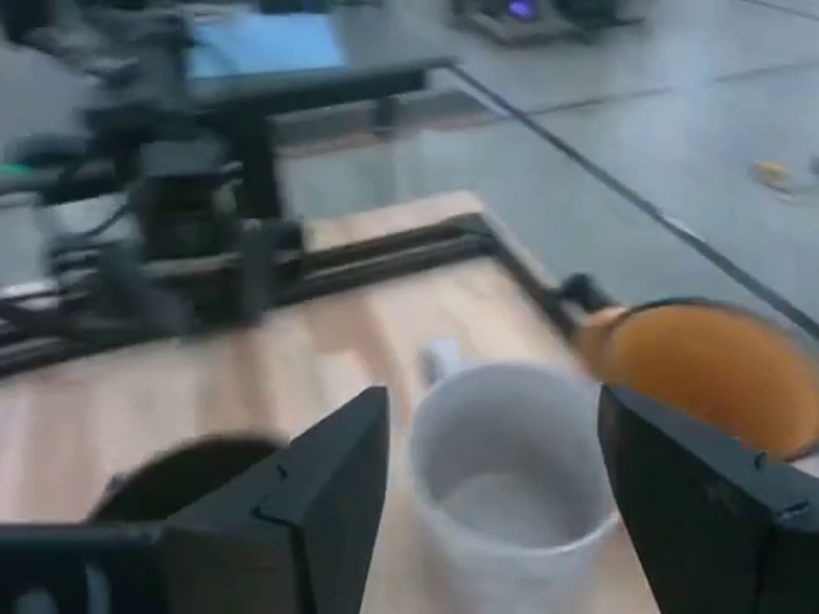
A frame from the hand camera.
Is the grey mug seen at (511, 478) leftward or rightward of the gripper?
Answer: Right.
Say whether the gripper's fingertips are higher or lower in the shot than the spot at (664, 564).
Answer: Higher.
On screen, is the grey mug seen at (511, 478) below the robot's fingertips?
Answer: Yes.
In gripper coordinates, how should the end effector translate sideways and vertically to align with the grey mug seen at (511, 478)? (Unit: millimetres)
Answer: 31 millimetres right; 160 millimetres down.
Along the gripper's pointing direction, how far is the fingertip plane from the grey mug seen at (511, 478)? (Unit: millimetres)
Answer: 185 millimetres.
